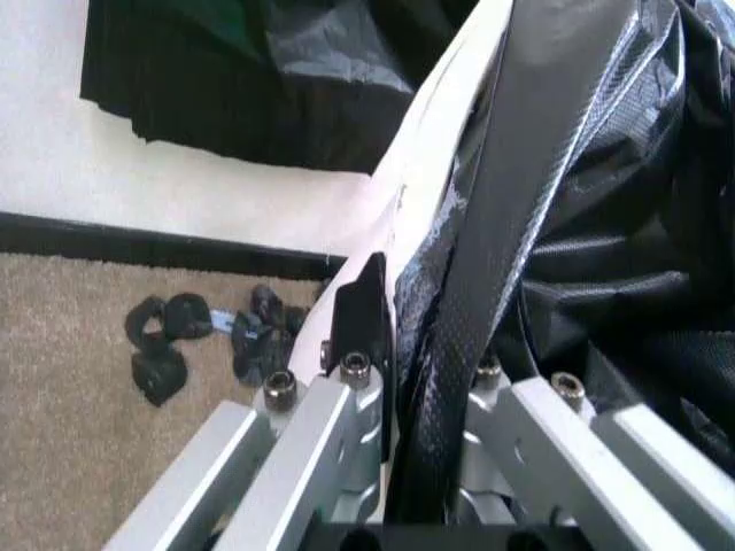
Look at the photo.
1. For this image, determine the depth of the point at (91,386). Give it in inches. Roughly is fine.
Around 17 inches.
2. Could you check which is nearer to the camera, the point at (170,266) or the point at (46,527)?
The point at (46,527).
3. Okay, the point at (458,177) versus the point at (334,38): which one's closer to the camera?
The point at (458,177).
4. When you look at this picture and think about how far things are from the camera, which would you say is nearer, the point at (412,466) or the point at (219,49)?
The point at (412,466).
